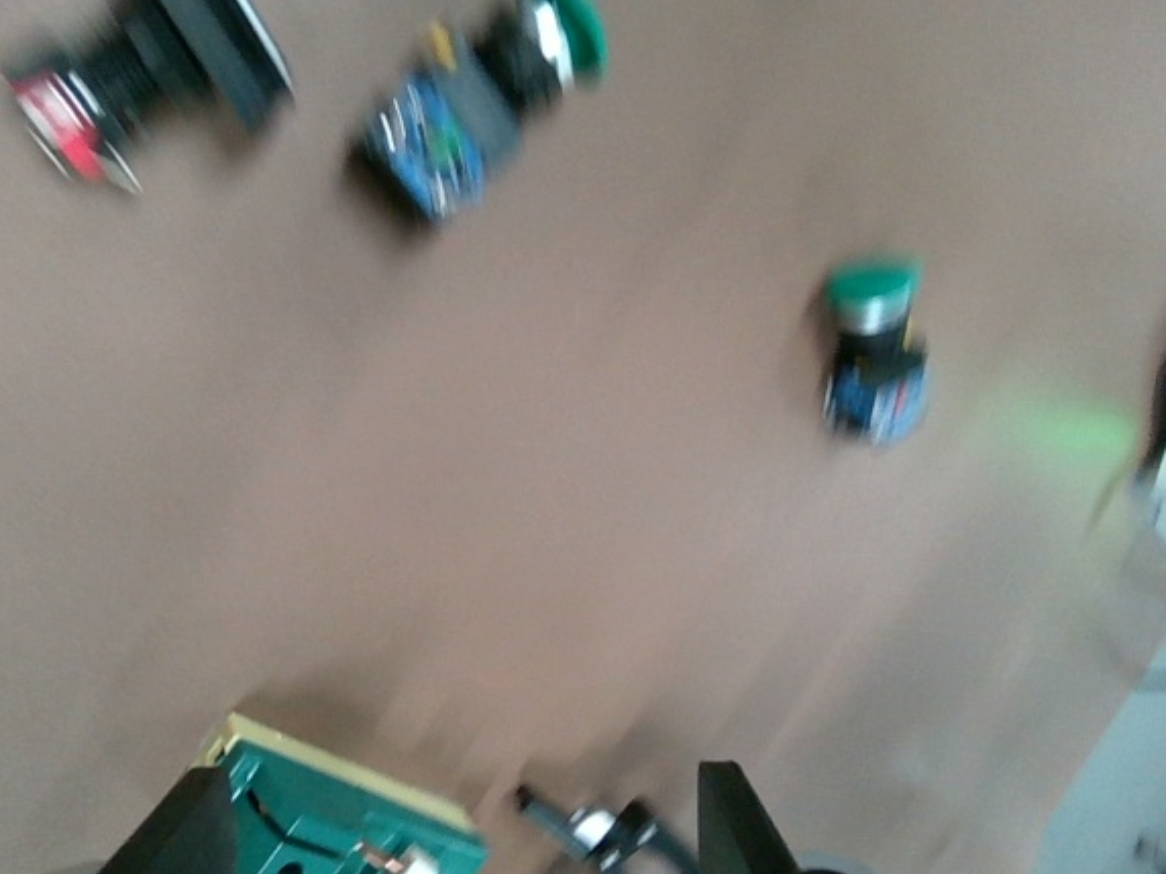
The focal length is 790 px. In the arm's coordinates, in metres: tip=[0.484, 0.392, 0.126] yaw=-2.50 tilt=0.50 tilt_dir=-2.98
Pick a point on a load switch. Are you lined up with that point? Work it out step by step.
Load switch: at (331, 854)
Spot straight below the gripper: (317, 546)
Error right in the image ≈ -0.015 m
Error up in the image ≈ -0.095 m
Image right, in the arm's axes = (cos(yaw), sin(yaw)) = (cos(-2.50), sin(-2.50)) = (-0.801, -0.598)
Image up, in the arm's axes = (-sin(yaw), cos(yaw)) = (0.598, -0.801)
Move = error right × image right + error up × image up = -0.015 × (-0.801, -0.598) + (-0.095) × (0.598, -0.801) = (-0.045, 0.085) m
New position = tip + move = (0.484, 0.392) + (-0.045, 0.085) = (0.439, 0.477) m
Distance to move = √((-0.045)² + 0.085²) = 0.096 m
Lined up (within 0.02 m)? 0.096 ≥ 0.02, so no
